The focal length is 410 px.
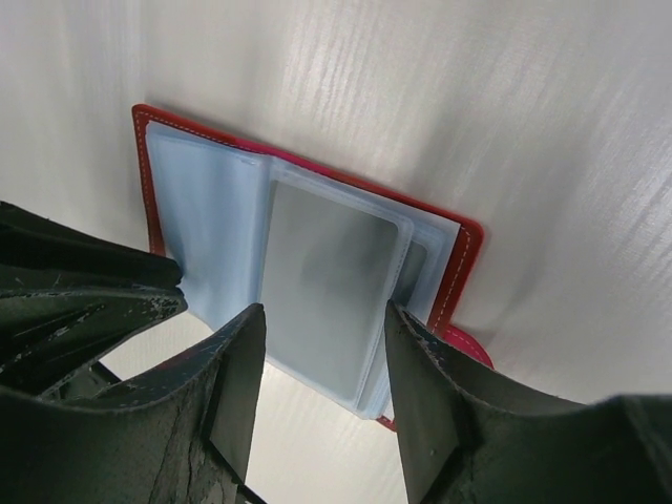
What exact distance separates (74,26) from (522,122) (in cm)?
20.8

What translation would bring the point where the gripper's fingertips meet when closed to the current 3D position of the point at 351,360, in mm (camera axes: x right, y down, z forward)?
(10, 24, 24)

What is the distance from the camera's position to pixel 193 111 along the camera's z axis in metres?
0.177

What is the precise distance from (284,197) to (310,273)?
0.032 meters

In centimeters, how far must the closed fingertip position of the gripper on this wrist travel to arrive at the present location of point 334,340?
3.0

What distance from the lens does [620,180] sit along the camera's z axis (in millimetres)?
110

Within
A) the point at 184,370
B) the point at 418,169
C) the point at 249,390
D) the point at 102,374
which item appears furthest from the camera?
the point at 102,374

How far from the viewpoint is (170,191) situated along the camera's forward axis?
0.632ft

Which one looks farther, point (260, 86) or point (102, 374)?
point (102, 374)

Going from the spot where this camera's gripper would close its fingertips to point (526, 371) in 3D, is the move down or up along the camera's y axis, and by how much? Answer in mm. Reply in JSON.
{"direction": "down", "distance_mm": 21}

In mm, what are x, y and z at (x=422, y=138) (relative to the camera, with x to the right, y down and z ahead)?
(28, -38, 133)

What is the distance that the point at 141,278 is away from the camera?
20.2cm

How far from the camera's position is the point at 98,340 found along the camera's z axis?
18.6 centimetres

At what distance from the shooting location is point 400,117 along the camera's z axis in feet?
0.438

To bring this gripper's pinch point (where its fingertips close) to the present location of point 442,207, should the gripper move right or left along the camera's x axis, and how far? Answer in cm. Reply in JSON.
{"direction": "right", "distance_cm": 3.9}

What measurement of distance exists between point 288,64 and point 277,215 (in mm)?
56

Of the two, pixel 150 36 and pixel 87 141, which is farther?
pixel 87 141

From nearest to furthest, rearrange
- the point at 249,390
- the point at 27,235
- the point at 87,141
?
the point at 249,390, the point at 27,235, the point at 87,141

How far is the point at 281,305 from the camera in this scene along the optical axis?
0.182m

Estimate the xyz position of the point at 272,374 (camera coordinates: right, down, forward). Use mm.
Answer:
(-34, 63, 219)

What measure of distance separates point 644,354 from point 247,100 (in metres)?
0.162

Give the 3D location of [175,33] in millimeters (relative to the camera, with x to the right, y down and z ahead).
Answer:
(-65, -91, 166)

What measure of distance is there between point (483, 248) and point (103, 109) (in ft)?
0.639

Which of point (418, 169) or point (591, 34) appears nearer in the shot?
point (591, 34)

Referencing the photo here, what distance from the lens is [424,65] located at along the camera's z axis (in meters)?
0.124

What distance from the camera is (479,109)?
12.1 cm

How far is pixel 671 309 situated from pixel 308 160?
0.410 feet
